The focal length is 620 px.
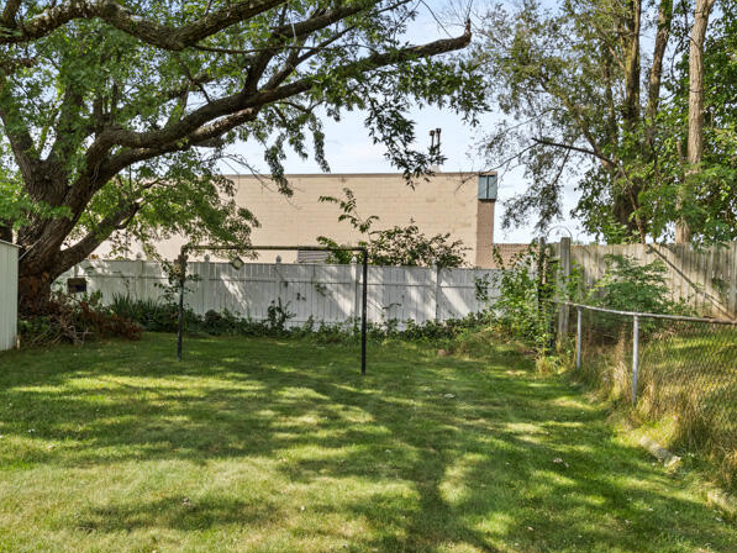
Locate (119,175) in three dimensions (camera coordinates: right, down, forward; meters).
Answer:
(-5.70, -2.27, 13.37)

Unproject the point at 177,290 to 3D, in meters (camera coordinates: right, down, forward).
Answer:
(-4.79, 0.36, 14.73)

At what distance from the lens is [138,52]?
9.92m

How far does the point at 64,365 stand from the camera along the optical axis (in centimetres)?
879

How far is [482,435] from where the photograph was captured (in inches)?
244

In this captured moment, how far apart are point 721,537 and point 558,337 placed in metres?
7.18

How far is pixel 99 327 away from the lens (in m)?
12.4

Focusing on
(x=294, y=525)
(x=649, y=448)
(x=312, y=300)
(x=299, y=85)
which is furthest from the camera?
(x=312, y=300)

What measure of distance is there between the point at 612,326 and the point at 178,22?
7615 mm

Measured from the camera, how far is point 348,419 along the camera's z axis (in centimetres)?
661

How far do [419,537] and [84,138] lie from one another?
9758 millimetres

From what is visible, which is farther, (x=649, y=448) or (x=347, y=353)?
(x=347, y=353)

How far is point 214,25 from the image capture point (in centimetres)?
705

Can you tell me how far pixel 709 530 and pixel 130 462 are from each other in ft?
12.7

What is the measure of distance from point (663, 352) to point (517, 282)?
7286mm

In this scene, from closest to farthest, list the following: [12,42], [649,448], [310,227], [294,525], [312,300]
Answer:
[294,525] < [649,448] < [12,42] < [312,300] < [310,227]

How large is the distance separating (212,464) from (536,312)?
29.3 feet

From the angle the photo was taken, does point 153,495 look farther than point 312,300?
No

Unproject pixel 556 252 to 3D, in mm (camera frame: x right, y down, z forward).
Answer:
(3654, -454, 13723)

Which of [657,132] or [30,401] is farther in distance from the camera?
[657,132]

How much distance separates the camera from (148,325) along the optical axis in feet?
48.2

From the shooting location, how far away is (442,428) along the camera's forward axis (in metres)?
6.38

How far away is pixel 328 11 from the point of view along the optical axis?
32.6 ft
